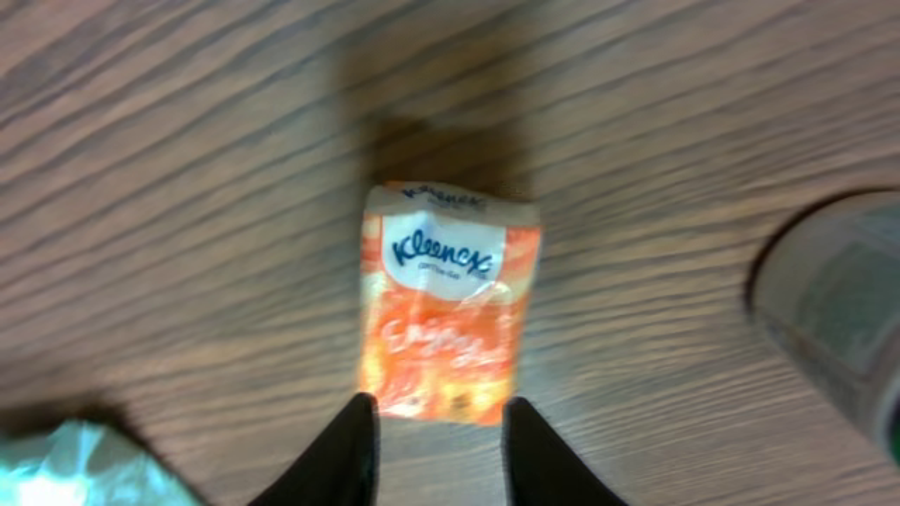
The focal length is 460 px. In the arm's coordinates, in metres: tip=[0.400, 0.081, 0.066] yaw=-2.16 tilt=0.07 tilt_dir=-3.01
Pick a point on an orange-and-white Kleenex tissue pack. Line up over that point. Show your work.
Orange-and-white Kleenex tissue pack: at (452, 239)
Where the gripper would land: (440, 331)
Error right in the image ≈ 0.003 m
Error up in the image ≈ 0.024 m
Image right, in the arm's axes = (cos(yaw), sin(yaw)) = (cos(-2.16), sin(-2.16)) = (-0.556, -0.831)
Image up, in the arm's axes = (-sin(yaw), cos(yaw)) = (0.831, -0.556)
Move = error right × image right + error up × image up = 0.003 × (-0.556, -0.831) + 0.024 × (0.831, -0.556) = (0.018, -0.016) m
Goal = tip + move = (0.400, 0.081) + (0.018, -0.016) = (0.418, 0.065) m
Distance to move = √(0.018² + (-0.016)²) = 0.024 m
Lined up before the move (within 0.02 m)? 0.024 ≥ 0.02, so no
